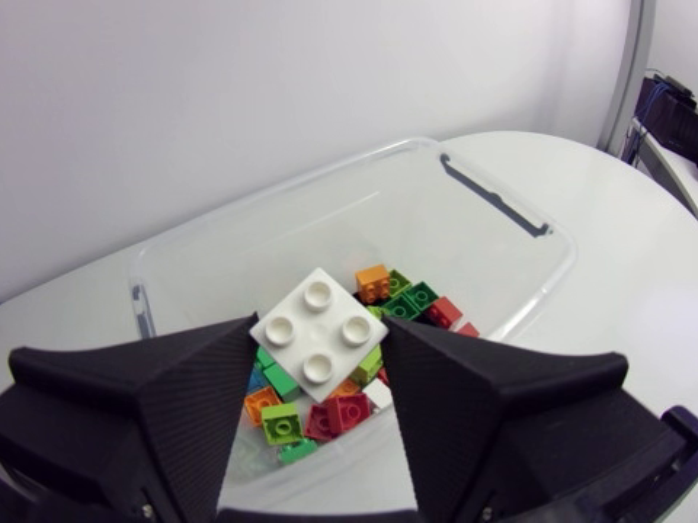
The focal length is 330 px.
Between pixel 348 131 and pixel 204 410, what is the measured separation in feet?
1.765

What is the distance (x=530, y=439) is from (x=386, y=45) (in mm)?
555

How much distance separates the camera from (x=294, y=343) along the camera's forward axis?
101 mm

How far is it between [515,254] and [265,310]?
23.2 centimetres

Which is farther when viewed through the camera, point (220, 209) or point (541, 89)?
point (541, 89)

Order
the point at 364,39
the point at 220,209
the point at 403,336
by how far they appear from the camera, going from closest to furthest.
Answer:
the point at 403,336 → the point at 220,209 → the point at 364,39

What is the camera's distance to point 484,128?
71.0cm

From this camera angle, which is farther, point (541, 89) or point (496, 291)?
point (541, 89)

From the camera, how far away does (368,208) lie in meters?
0.307

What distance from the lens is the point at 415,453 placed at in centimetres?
7.9

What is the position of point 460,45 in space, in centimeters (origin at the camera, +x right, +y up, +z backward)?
(22.5, 40.5, -50.8)

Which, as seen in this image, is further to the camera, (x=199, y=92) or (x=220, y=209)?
(x=199, y=92)

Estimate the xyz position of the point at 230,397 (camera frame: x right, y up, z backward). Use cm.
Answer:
(-3.2, -3.8, -8.1)

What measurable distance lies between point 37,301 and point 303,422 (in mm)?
490

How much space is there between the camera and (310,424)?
0.268m

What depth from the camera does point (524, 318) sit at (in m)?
0.165

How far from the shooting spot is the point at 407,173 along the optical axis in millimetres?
310

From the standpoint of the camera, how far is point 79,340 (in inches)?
13.04

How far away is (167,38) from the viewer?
0.290 m

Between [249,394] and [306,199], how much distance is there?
0.622 feet

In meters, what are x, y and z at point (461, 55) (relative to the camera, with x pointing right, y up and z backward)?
(0.232, 0.395, -0.529)

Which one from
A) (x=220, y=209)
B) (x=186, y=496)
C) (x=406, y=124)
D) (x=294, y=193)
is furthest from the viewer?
(x=406, y=124)

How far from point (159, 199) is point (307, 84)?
0.288m
